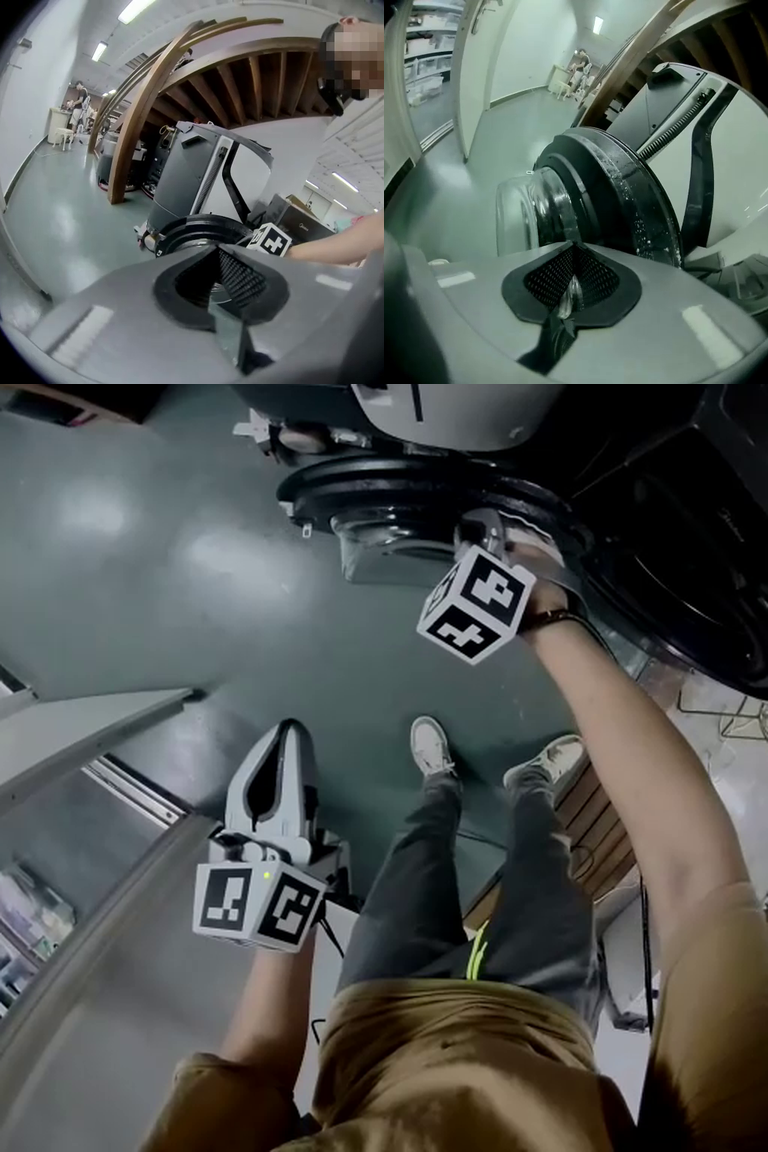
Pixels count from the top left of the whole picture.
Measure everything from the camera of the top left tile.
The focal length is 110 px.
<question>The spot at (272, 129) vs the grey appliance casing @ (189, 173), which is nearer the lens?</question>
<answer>Closer: the grey appliance casing @ (189, 173)</answer>
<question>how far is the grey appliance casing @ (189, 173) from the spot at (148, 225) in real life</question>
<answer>They're about 54.2 cm apart.</answer>
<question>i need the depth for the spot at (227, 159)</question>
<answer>It's roughly 57.0 cm from the lens.</answer>
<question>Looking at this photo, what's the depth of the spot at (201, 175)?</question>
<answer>I'd estimate 63.2 cm.</answer>
